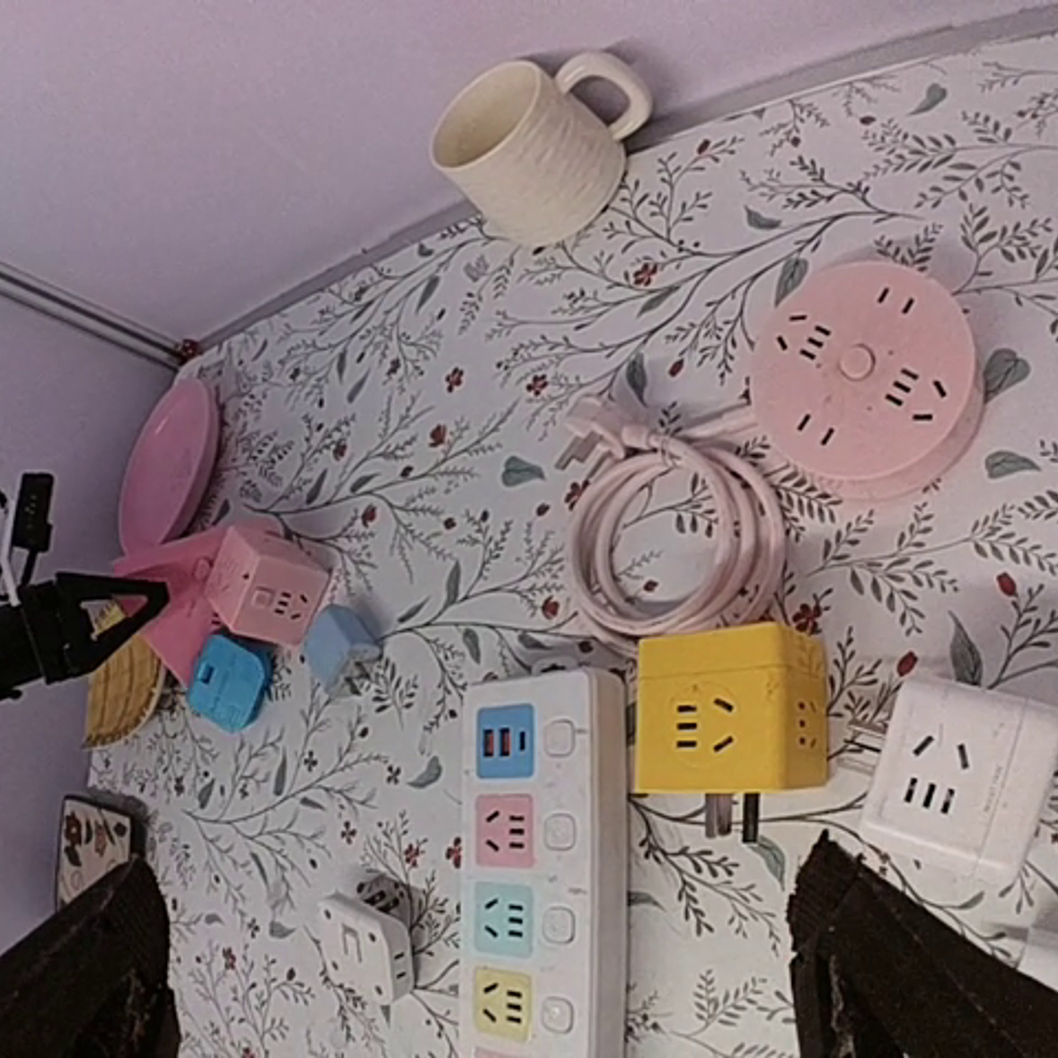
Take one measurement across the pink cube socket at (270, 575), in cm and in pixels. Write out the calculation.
Actual span: about 7.1 cm
Endpoints: (246, 636), (284, 541)
Apparent span = sqrt((284 - 246)^2 + (636 - 541)^2) = 102 px
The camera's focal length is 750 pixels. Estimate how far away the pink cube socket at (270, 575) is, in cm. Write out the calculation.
Distance = focal length * actual span / apparent span = 750 * 7.1 / 102 = 52.2 cm
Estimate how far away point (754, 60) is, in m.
0.38
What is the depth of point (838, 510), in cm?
29.2
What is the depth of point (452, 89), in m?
0.45
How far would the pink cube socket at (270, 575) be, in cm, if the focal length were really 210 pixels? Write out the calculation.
Distance = focal length * actual span / apparent span = 210 * 7.1 / 102 = 14.6 cm
